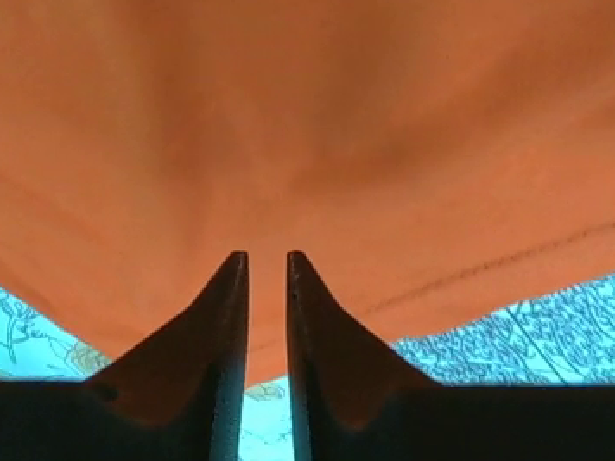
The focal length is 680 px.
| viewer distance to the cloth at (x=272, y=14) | 5.4 inches |
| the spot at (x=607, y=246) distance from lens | 7.0 inches |
